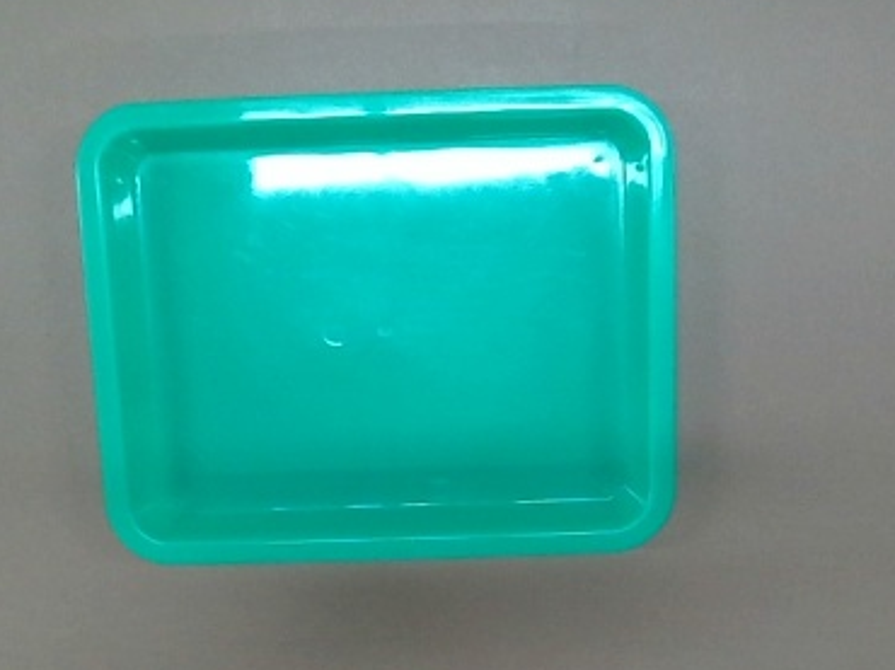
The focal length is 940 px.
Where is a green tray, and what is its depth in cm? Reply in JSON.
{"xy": [383, 315], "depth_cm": 55.7}
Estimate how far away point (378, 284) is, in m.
0.55
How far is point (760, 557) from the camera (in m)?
0.58
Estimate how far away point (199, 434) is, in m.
0.57
